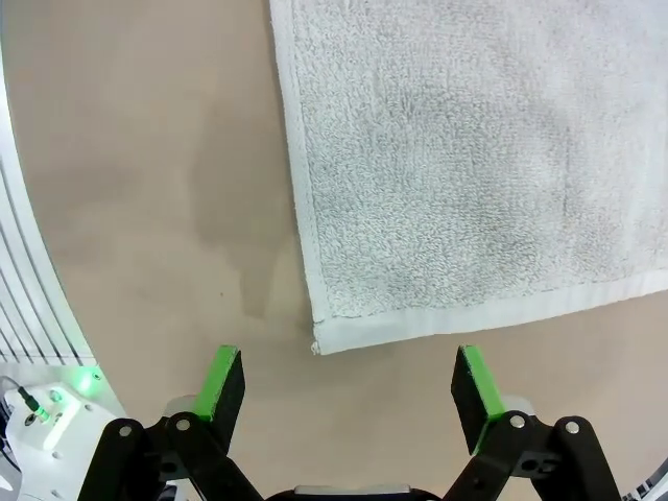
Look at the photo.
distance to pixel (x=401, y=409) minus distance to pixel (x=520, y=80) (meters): 0.074
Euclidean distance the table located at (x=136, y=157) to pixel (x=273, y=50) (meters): 0.064
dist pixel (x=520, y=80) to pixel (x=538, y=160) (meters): 0.033
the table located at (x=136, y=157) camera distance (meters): 0.125
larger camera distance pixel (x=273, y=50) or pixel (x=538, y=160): pixel (x=538, y=160)
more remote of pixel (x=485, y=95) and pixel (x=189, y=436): pixel (x=485, y=95)
